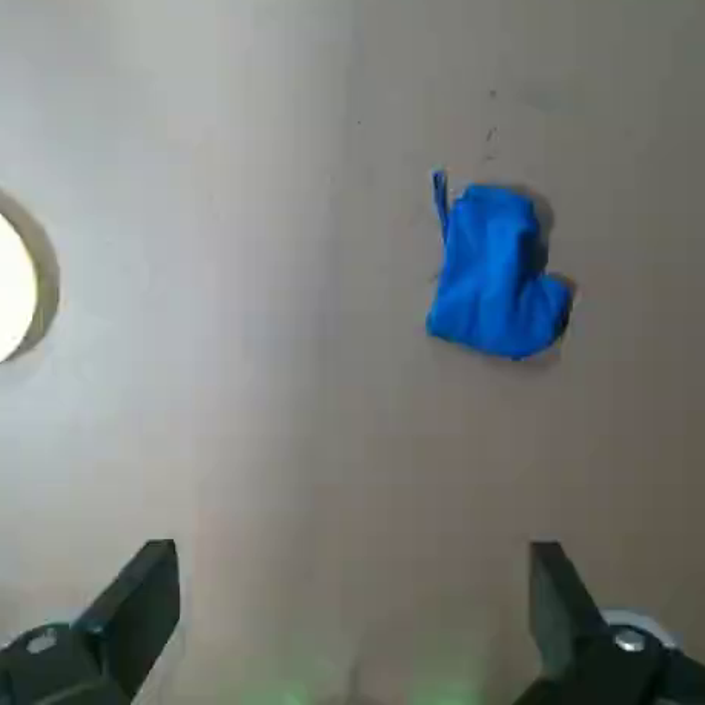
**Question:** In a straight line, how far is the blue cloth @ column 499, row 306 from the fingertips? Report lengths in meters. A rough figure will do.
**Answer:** Approx. 0.41 meters.

